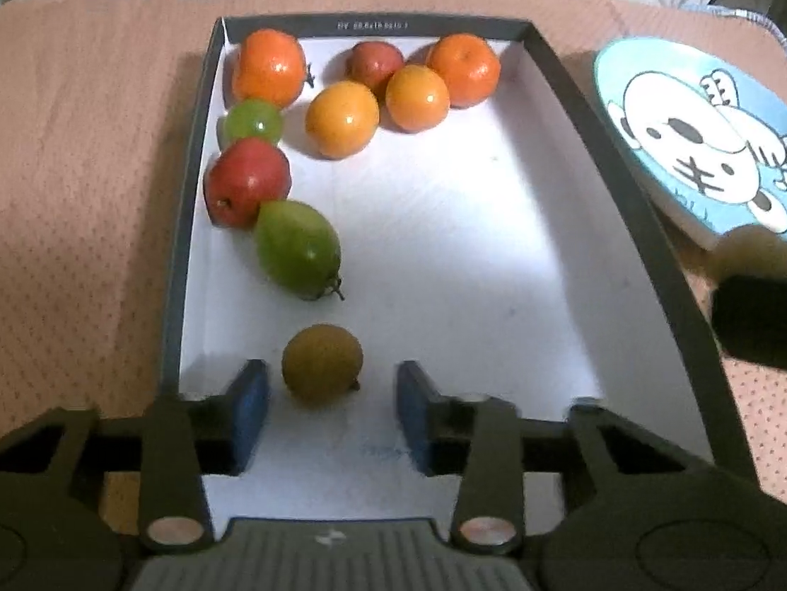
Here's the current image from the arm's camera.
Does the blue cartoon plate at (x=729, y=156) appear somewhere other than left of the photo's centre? Yes
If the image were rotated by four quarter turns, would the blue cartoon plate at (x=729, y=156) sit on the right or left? Right
